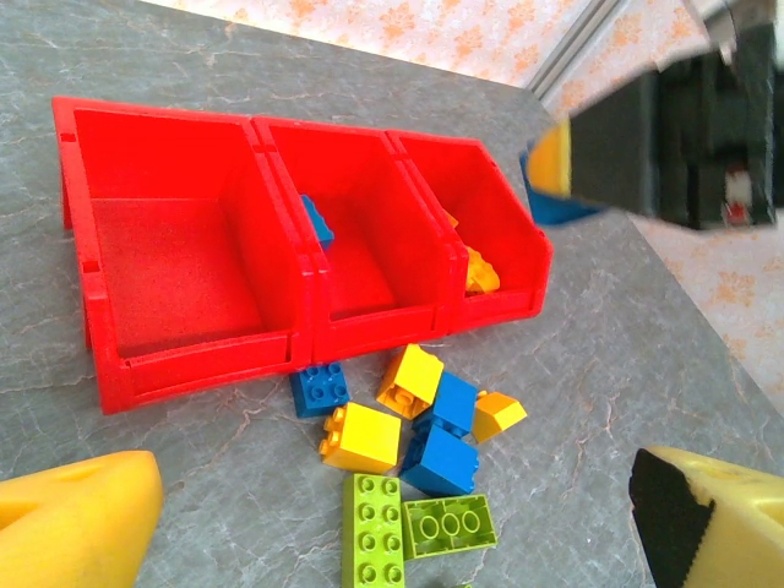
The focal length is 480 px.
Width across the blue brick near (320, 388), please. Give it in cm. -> 3.6 centimetres
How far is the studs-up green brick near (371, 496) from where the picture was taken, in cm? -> The camera is 29.3 centimetres from the studs-up green brick near (371, 496).
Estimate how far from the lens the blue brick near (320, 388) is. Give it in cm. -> 31.6 centimetres or so.
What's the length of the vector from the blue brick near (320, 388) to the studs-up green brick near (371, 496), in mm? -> Just about 74 millimetres.
